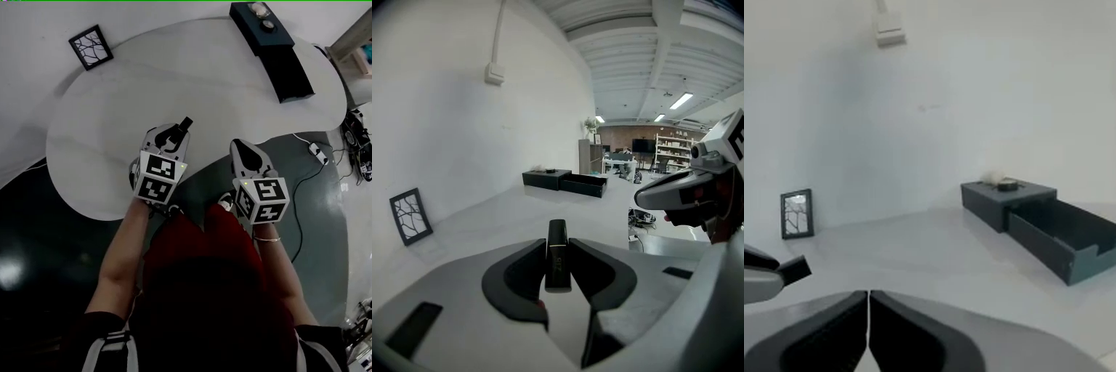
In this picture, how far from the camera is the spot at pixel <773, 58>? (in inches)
around 18.0 in
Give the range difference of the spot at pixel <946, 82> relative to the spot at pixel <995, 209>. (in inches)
around 6.0 in
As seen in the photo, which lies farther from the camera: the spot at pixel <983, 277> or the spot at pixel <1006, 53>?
the spot at pixel <1006, 53>
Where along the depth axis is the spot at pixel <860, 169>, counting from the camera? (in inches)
around 22.3 in
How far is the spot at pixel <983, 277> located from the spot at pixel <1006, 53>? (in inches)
around 26.4 in
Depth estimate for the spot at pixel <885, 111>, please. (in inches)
around 22.0 in
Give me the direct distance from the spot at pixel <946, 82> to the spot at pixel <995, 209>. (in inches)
around 15.6 in
